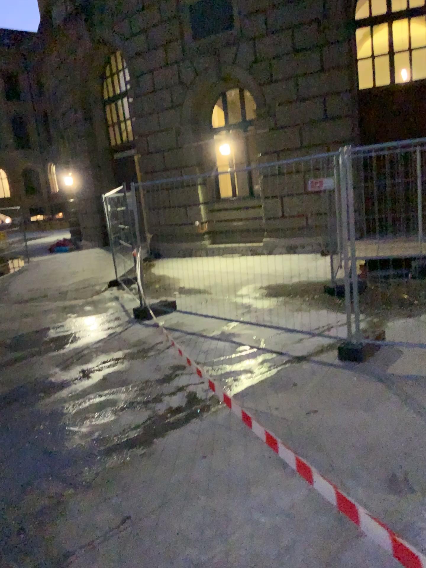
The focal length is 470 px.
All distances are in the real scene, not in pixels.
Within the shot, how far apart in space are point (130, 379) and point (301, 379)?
158cm

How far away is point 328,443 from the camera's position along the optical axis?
300 centimetres

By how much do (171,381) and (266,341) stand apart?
1209 mm

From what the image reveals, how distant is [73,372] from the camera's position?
4.71 metres

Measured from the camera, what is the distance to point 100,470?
2967 millimetres

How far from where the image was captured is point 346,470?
2.72m

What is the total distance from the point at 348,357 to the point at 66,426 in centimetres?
252

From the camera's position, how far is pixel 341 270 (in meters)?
4.55

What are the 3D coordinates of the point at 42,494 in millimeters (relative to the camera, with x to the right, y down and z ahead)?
(-995, 1272, 2762)

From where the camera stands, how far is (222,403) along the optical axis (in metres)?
3.77

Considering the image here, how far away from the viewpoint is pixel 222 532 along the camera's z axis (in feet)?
7.67

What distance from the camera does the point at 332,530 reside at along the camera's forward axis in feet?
7.41

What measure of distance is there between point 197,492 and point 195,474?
172mm

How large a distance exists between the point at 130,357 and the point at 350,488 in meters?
2.92

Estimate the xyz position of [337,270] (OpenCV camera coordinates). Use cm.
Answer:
(124, -7, 465)

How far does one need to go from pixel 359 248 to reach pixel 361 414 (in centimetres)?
163

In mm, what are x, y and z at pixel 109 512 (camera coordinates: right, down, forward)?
(-561, 1276, 2562)

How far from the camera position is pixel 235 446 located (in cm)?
311
